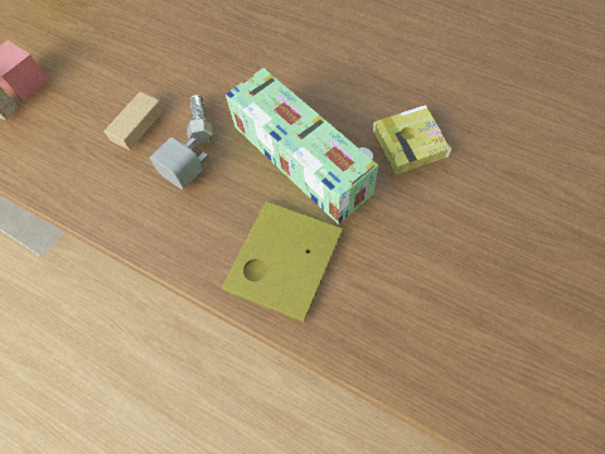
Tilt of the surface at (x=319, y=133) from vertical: 90°
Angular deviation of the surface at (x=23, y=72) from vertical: 0°
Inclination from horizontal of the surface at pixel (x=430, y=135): 0°
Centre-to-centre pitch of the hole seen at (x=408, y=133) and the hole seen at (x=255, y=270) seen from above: 0.229 m
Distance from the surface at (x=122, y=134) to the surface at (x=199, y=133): 0.088 m
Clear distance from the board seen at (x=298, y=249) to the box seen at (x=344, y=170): 0.006 m
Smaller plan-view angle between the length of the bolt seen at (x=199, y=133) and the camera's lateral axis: 80°
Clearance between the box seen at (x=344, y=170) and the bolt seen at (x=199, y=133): 0.025 m
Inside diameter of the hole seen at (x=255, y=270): 0.024 m
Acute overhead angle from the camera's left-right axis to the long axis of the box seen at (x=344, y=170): 48°
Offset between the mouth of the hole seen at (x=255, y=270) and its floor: 0.007 m
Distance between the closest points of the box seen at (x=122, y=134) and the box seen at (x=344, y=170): 0.092 m
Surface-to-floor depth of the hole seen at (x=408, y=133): 0.010 m
